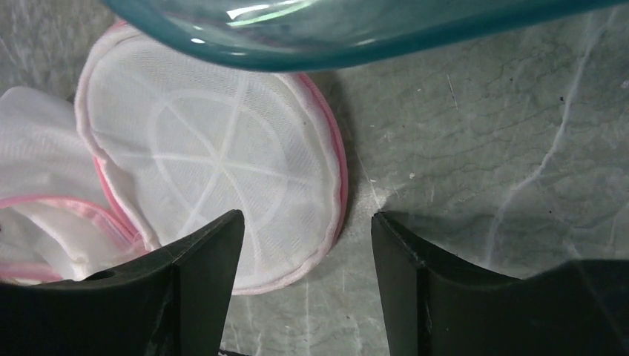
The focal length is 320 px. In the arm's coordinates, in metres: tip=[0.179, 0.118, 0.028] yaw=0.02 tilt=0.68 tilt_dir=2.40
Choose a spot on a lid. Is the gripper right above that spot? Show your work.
Lid: at (216, 156)
Spot straight below the gripper: (318, 208)
Offset right in the image: about -0.068 m
Offset up in the image: about 0.014 m
Image right, in the arm's axes = (cos(yaw), sin(yaw)) = (cos(0.02), sin(0.02)) = (1.000, 0.020)
Image up, in the arm's axes = (-sin(yaw), cos(yaw)) = (-0.020, 1.000)
Move = offset right * image right + offset up * image up = -0.068 * (1.000, 0.020) + 0.014 * (-0.020, 1.000) = (-0.068, 0.013) m
Goal = tip + move = (0.179, 0.118) + (-0.068, 0.013) = (0.111, 0.131) m
Length of the move = sqrt((-0.068)^2 + 0.013^2) = 0.069 m
Lined up (within 0.02 m)? 0.069 >= 0.02, so no
